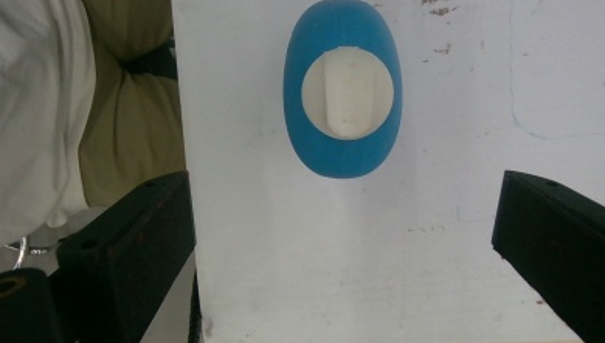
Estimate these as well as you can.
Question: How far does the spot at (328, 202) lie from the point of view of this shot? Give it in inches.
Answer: It's about 12.5 in away.

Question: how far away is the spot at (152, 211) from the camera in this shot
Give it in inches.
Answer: That's 3.0 in.

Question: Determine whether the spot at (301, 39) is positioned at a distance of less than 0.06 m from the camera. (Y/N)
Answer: N

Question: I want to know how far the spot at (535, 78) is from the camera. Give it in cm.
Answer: That's 29.3 cm.

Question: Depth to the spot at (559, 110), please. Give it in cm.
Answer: Approximately 29.5 cm.

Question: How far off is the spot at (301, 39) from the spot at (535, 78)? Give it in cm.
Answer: Straight line: 25.9 cm.

